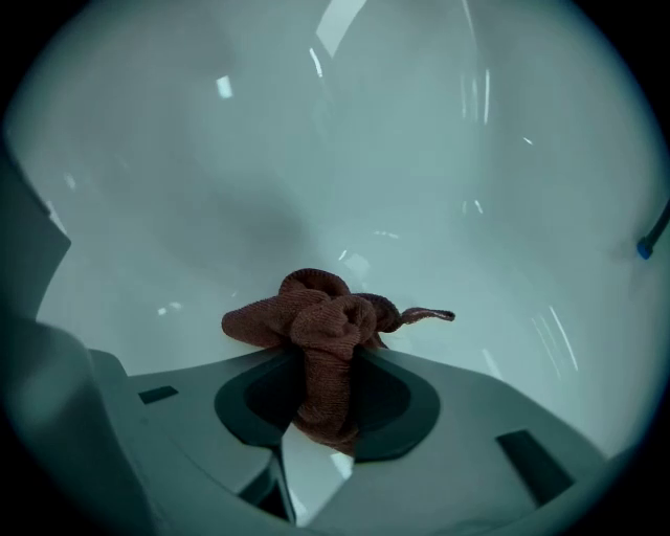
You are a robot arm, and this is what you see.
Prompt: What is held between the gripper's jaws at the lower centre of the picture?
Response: A crumpled brown cloth

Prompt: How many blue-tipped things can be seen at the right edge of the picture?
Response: There is one blue-tipped thing at the right edge.

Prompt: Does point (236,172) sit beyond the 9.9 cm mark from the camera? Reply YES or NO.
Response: YES

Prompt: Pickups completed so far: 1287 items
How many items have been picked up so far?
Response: 1287 items

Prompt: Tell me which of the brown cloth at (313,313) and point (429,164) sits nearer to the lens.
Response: the brown cloth at (313,313)

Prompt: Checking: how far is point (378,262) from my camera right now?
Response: 15.8 cm

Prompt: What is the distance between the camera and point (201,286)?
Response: 14.4 cm

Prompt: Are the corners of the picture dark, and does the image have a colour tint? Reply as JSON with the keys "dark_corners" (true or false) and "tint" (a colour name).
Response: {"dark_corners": true, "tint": "teal"}

